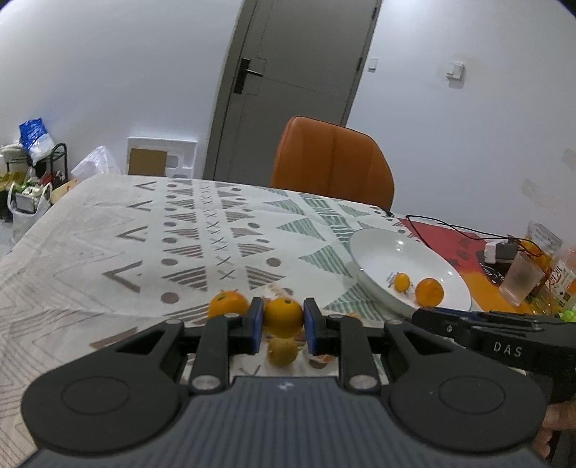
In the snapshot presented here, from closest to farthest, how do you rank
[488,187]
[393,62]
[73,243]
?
[73,243] < [488,187] < [393,62]

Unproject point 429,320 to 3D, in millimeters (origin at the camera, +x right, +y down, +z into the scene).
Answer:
(113, 63, 183)

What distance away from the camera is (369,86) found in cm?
146.7

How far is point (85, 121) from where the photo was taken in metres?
1.209

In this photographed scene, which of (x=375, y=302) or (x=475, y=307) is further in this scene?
(x=475, y=307)

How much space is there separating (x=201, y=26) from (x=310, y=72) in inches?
29.74

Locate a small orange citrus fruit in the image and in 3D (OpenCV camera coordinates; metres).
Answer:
(283, 314), at (-0.001, 0.037, 0.131)

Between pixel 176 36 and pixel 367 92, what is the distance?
1.244m

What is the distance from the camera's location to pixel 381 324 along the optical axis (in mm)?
283

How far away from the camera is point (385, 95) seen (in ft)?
4.364

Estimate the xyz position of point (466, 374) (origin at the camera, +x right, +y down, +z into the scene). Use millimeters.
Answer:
(49, 36, 53)

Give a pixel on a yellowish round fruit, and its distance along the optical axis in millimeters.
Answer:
(283,351), 205 millimeters

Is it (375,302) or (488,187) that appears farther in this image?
(488,187)

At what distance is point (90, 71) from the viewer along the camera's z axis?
1050 mm

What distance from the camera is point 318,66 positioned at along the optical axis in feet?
4.801

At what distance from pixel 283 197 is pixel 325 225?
116 mm

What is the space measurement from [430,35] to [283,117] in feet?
3.480

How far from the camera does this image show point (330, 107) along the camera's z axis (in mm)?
1636

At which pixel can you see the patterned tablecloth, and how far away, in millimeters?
(108, 230), 297 millimeters

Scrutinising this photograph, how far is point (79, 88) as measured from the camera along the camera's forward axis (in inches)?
42.32
